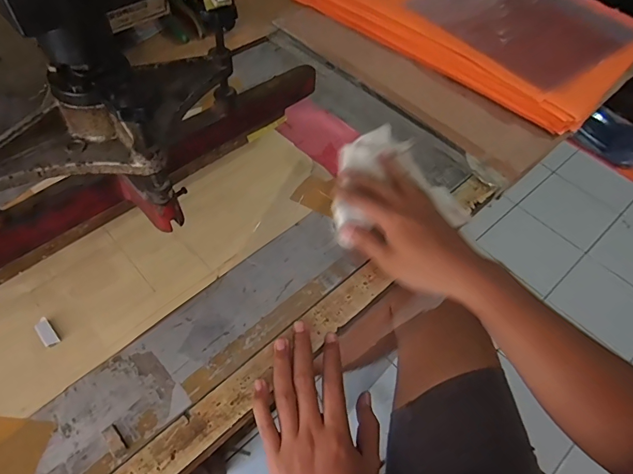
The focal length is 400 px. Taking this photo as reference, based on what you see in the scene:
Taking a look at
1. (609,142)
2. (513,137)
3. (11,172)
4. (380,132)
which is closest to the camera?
(11,172)

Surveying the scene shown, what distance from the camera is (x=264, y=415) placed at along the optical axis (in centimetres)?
34.4

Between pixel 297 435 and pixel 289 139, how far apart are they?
372 mm

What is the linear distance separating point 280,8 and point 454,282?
587 mm

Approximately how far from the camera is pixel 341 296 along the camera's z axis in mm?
420

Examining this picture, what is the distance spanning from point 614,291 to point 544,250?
28.1 centimetres

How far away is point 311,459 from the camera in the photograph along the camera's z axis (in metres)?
0.333

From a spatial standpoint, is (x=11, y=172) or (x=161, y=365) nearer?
(x=11, y=172)

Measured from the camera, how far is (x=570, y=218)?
178.0cm

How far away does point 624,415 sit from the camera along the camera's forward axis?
1.304 ft

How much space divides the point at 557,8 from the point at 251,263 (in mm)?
754

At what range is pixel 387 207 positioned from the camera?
430mm

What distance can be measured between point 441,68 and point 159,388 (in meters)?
0.591

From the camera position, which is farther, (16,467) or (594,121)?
(594,121)

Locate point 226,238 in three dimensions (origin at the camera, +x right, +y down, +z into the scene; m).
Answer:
(-0.101, 0.002, 0.438)

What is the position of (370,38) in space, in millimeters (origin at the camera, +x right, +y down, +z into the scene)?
(87, -336, 693)

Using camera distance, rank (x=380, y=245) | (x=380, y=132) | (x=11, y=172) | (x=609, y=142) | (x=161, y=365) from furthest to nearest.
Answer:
(x=609, y=142) → (x=380, y=132) → (x=380, y=245) → (x=161, y=365) → (x=11, y=172)

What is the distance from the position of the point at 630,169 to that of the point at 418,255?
208.5cm

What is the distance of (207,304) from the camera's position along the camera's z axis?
0.393 meters

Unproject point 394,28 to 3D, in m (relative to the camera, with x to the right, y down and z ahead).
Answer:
(0.123, -0.341, 0.671)

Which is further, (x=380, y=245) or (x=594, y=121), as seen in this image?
(x=594, y=121)

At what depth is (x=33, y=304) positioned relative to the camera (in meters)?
0.366

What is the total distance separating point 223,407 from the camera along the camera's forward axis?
0.347 m
